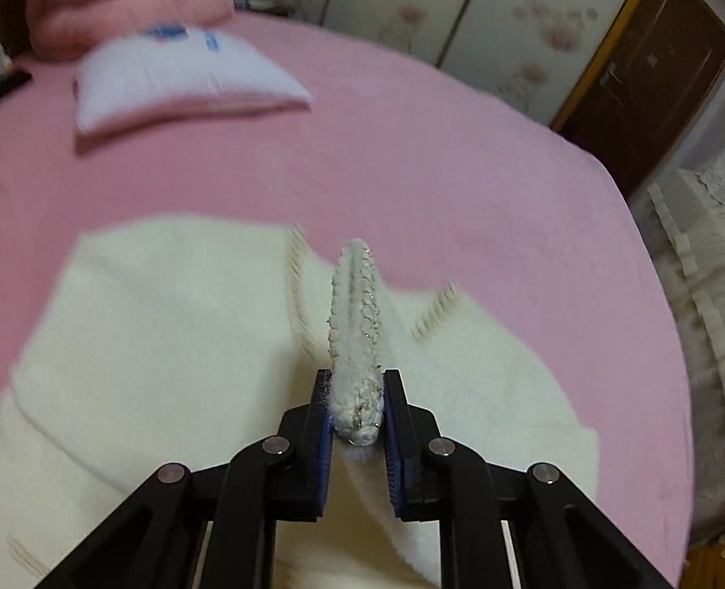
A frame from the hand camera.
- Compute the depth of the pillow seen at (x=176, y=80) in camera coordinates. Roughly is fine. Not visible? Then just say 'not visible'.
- 38 cm
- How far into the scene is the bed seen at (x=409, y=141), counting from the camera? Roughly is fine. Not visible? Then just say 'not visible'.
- 57 cm
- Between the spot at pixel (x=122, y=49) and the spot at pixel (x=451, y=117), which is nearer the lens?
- the spot at pixel (x=122, y=49)
